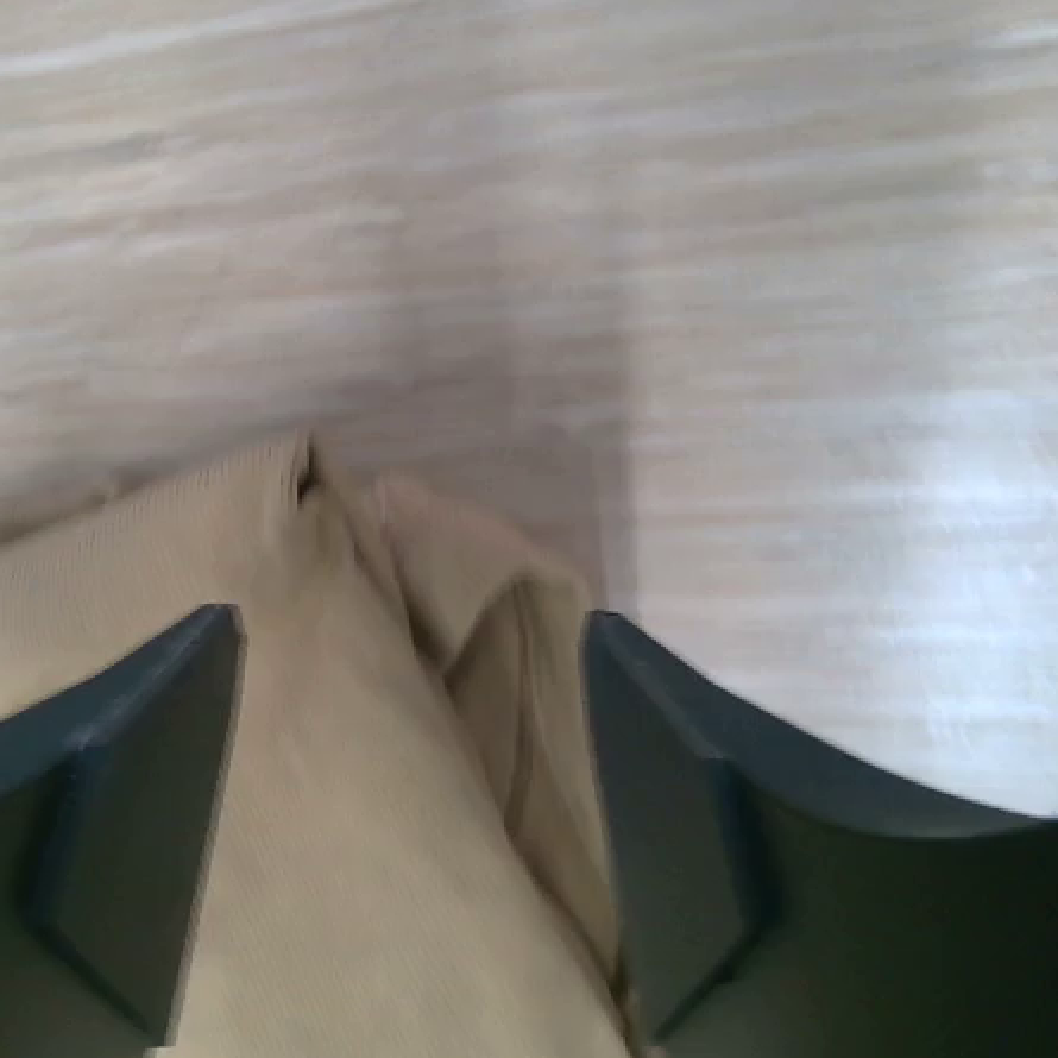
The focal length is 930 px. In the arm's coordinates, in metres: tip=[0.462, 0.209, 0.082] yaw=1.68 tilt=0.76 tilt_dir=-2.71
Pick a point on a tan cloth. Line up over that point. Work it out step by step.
Tan cloth: at (405, 937)
Spot straight below the gripper: (474, 573)
Gap right in the image ≈ -0.008 m
Gap up in the image ≈ -0.071 m
Image right, in the arm's axes = (cos(yaw), sin(yaw)) = (cos(1.68), sin(1.68)) = (-0.109, 0.994)
Image up, in the arm's axes = (-sin(yaw), cos(yaw)) = (-0.994, -0.109)
Move = gap right × image right + gap up × image up = -0.008 × (-0.109, 0.994) + (-0.071) × (-0.994, -0.109) = (0.071, 0.000) m
Target = tip + move = (0.462, 0.209) + (0.071, 0.000) = (0.533, 0.209) m
Length of the move = √(0.071² + 0.000²) = 0.071 m
Lined up to begin with (within 0.02 m)? 0.071 ≥ 0.02, so no
